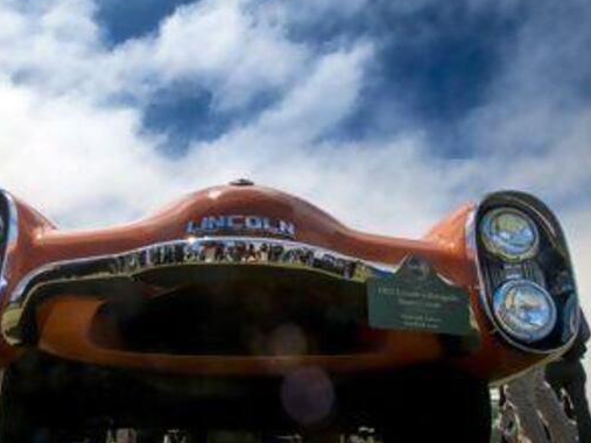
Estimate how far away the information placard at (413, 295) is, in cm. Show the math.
Edges: (366, 295), (468, 295)
Physical size ≈ 32.2 cm
Size in the image = 468 − 366 = 102 px
Focal length ≈ 800 px
Depth = focal length × physical size / size in the image = 800 × 32.2 / 102 = 252.5 cm
